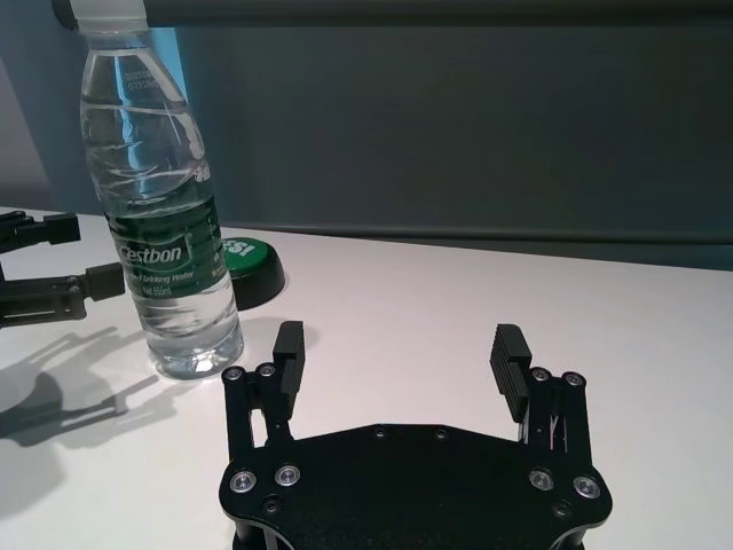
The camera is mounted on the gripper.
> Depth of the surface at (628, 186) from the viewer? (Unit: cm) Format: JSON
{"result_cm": 59.3}
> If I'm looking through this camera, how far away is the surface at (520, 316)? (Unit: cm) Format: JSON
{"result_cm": 40.8}
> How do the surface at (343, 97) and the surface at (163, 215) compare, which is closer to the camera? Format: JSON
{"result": "surface at (163, 215)"}
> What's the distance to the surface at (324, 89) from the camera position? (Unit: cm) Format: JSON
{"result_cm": 59.2}
